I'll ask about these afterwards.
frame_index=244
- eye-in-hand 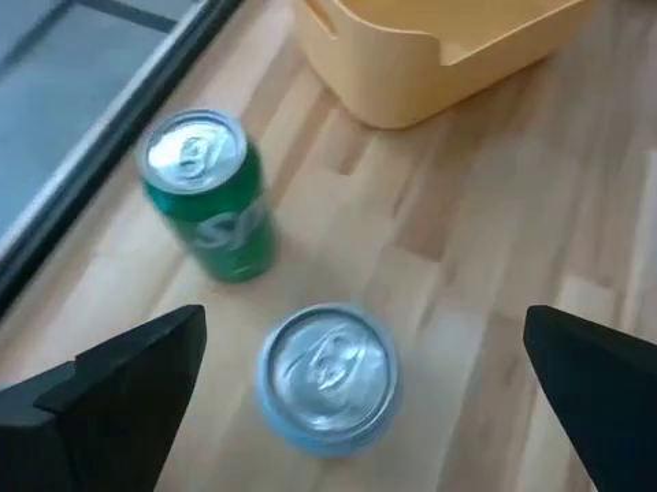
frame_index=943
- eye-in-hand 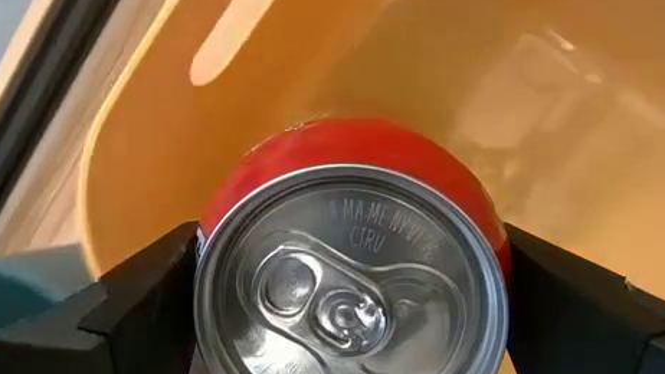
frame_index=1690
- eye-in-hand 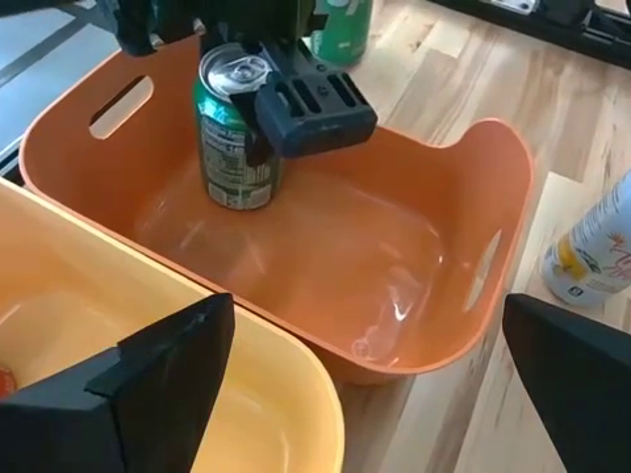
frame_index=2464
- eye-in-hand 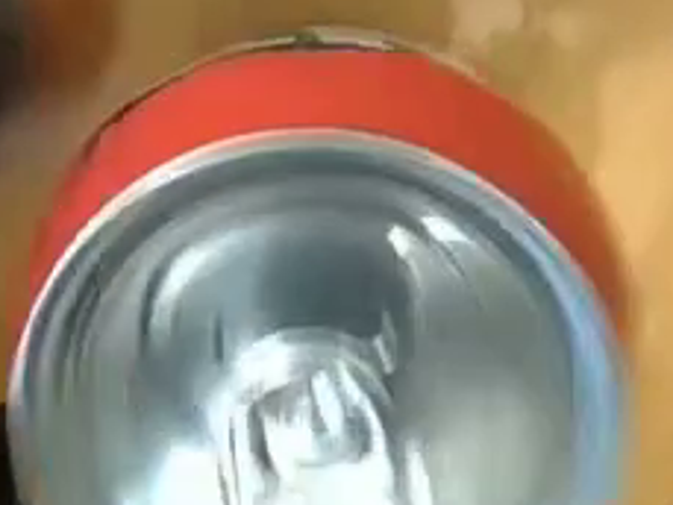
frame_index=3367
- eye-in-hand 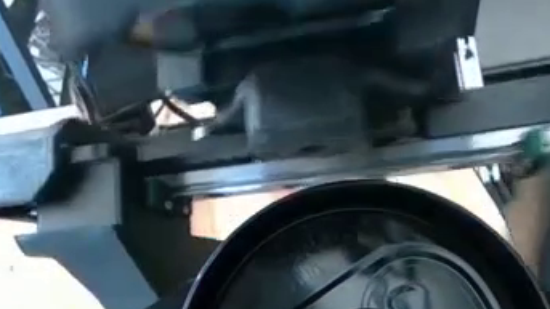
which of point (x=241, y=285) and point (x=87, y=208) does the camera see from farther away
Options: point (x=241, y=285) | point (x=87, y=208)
point (x=87, y=208)
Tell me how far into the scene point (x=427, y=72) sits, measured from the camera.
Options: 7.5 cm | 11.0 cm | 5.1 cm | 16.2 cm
11.0 cm
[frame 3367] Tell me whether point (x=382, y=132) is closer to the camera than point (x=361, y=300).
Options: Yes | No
No
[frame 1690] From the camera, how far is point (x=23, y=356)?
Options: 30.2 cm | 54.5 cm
30.2 cm
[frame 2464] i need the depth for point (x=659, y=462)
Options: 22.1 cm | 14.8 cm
22.1 cm
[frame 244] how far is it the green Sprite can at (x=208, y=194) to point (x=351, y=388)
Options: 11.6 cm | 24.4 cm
11.6 cm
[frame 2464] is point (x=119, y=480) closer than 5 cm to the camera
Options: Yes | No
No
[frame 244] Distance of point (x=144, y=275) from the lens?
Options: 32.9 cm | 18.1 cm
32.9 cm
